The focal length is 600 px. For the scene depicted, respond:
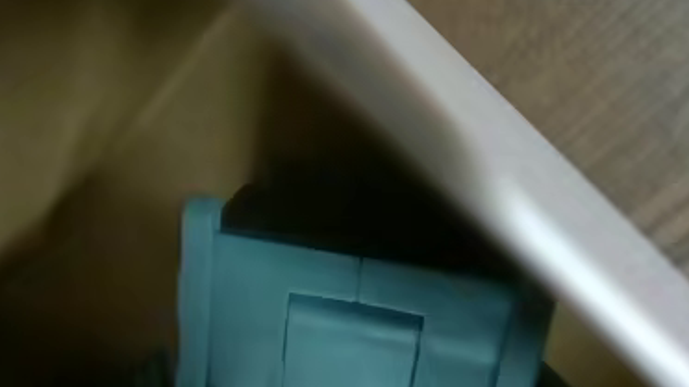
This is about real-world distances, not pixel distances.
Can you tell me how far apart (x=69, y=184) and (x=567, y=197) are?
122 millimetres

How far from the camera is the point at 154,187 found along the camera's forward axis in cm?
15.0

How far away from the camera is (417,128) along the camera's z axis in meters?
0.136

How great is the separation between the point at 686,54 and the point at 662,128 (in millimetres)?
16

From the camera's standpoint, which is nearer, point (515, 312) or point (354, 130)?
point (515, 312)

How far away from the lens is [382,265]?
0.236 ft

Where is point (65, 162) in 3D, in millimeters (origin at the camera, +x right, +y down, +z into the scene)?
(-72, -8, 151)

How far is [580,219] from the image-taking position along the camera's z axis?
139 millimetres

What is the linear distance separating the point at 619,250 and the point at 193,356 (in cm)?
10.4

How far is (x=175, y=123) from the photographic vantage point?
14.4cm

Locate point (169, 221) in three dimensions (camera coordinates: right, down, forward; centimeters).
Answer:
(-4.5, 0.7, 15.3)

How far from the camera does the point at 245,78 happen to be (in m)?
0.138

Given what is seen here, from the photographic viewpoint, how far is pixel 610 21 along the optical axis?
12.7cm

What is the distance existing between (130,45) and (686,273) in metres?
0.140

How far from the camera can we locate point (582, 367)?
151 millimetres

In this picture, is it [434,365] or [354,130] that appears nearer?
[434,365]

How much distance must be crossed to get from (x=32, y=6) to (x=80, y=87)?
0.022 m

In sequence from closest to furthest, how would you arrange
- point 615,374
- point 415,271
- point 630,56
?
1. point 415,271
2. point 630,56
3. point 615,374

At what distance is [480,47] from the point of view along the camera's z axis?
13.2 cm

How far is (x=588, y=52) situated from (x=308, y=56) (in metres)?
0.061

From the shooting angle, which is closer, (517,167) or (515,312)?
(515,312)

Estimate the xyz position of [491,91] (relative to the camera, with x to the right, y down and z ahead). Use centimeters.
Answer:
(3.3, -2.3, 13.4)

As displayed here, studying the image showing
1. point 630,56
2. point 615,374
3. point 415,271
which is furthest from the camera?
point 615,374
